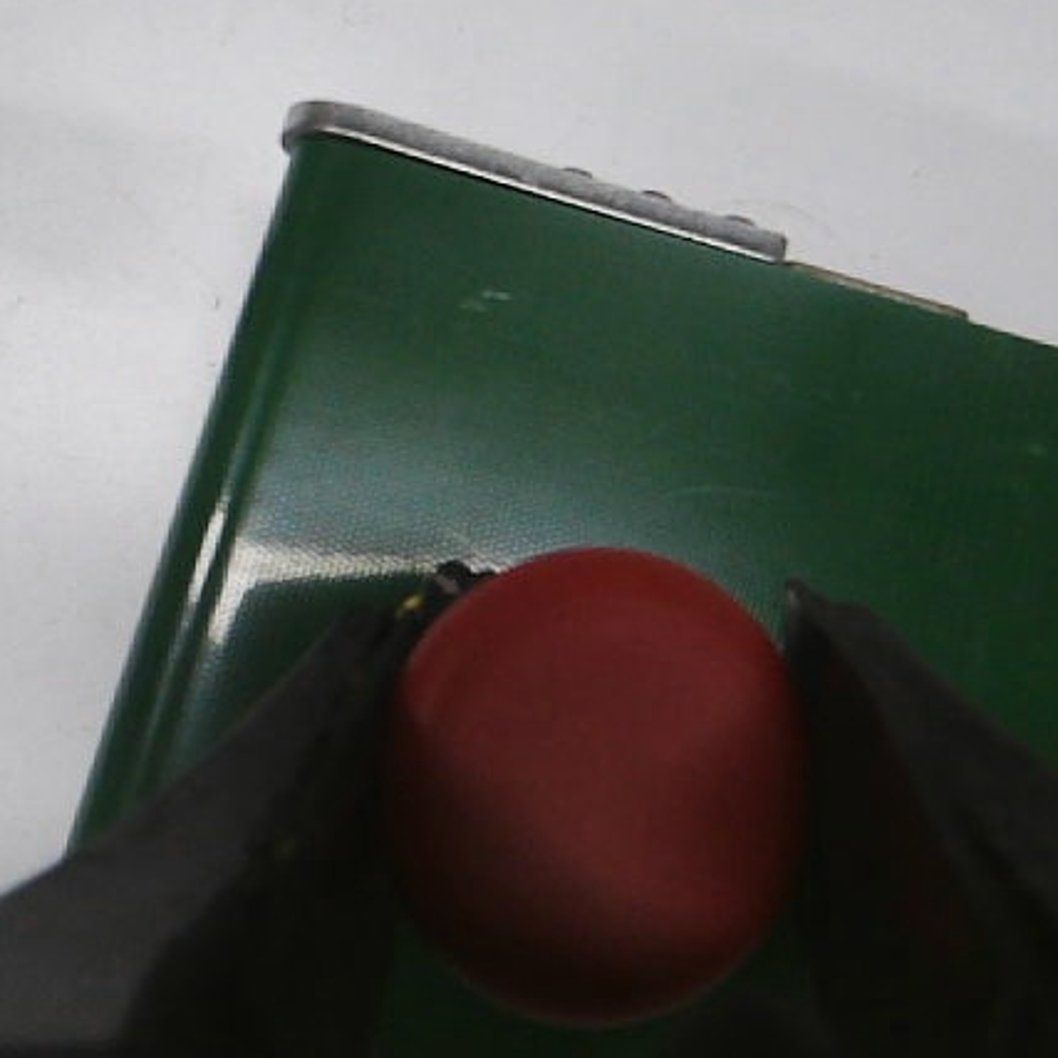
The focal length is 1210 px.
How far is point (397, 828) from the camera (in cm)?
10.8
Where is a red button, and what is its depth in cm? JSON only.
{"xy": [595, 784], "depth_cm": 10.5}
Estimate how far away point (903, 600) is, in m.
0.191
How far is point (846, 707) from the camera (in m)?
0.106
